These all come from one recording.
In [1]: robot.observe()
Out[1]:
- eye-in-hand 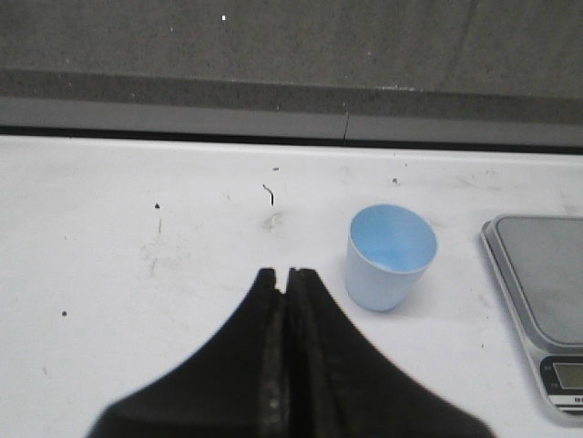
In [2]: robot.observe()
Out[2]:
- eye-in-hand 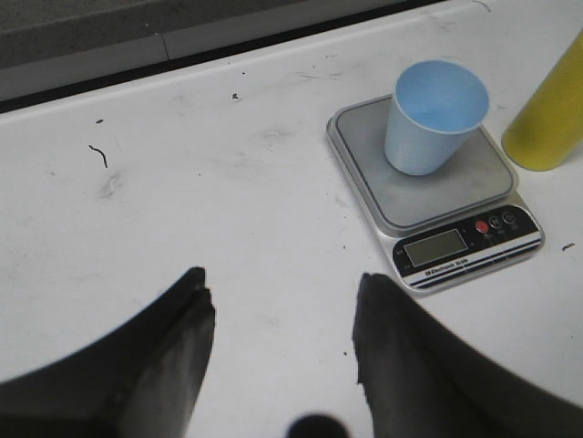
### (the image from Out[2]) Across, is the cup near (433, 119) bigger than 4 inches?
No.

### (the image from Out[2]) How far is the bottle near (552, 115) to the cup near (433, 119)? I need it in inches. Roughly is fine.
4 inches.

